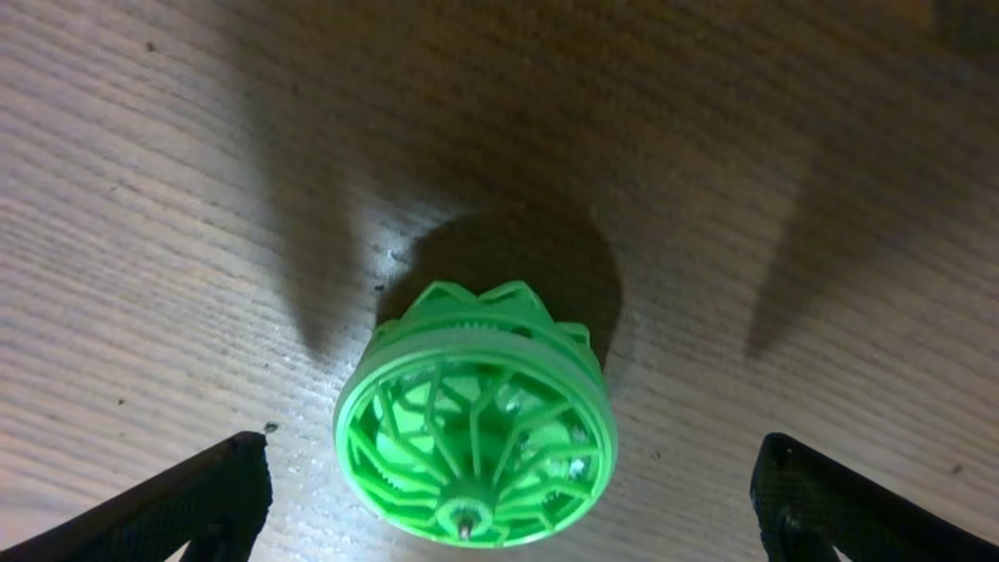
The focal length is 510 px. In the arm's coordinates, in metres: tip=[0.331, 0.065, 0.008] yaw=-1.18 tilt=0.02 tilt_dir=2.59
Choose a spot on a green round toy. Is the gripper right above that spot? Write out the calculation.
Green round toy: at (476, 434)
Spot straight below the gripper: (498, 461)
Gap right in the picture ≈ -0.003 m
Gap up in the picture ≈ 0.014 m
Picture right, in the arm's axes = (cos(yaw), sin(yaw)) = (cos(-1.18), sin(-1.18)) = (0.381, -0.925)
Picture up, in the arm's axes = (-sin(yaw), cos(yaw)) = (0.925, 0.381)
Move = gap right × picture right + gap up × picture up = -0.003 × (0.381, -0.925) + 0.014 × (0.925, 0.381) = (0.012, 0.008) m
Goal = tip + move = (0.331, 0.065) + (0.012, 0.008) = (0.343, 0.073) m
Length of the move = √(0.012² + 0.008²) = 0.014 m
Lined up (within 0.02 m)? 0.014 < 0.02, so yes
